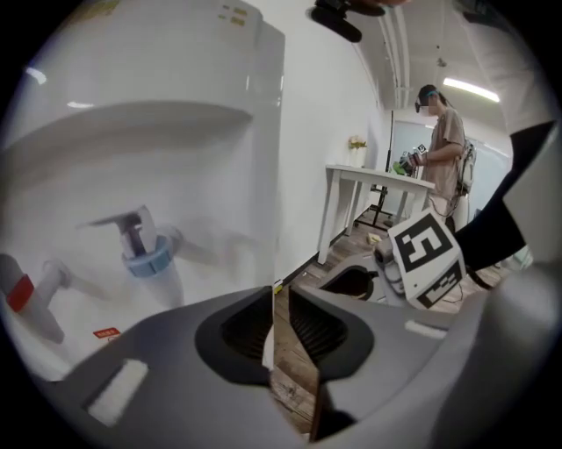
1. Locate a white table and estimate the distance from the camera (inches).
x=369, y=180, 24.8 in
